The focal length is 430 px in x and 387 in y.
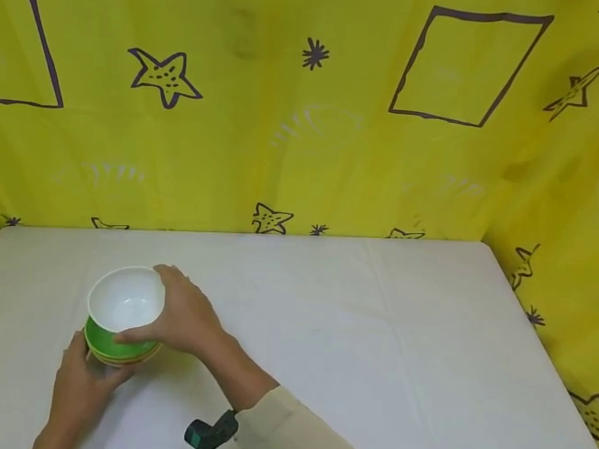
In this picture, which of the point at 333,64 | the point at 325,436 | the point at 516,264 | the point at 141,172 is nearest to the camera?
the point at 325,436

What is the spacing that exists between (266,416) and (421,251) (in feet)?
1.785

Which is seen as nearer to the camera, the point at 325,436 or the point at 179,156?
the point at 325,436

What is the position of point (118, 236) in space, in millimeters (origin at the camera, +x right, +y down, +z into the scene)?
(-362, 28, 827)

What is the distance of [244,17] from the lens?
0.476 metres

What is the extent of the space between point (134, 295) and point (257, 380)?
0.230 meters

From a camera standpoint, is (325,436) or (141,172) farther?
(141,172)

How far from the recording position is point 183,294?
0.555 meters

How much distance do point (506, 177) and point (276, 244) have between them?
437 millimetres

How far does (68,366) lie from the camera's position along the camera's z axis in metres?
0.579

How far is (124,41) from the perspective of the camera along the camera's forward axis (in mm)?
512

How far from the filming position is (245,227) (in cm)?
85.0

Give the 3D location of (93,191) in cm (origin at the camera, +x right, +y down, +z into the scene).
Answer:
(-36.1, -6.4, 71.6)

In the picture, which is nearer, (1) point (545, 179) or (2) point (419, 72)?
(2) point (419, 72)

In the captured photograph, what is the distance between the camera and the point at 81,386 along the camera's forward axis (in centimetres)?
54.6

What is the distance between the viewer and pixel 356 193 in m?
0.795

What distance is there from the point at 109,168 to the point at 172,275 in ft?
0.797

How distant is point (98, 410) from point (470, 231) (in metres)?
0.738

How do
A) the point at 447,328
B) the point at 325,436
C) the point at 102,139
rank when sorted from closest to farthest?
1. the point at 325,436
2. the point at 102,139
3. the point at 447,328

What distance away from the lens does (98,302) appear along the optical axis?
23.07 inches

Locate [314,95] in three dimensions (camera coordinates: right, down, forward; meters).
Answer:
(0.021, -0.208, 0.604)

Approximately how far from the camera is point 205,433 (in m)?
0.473

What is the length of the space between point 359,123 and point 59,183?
1.682ft
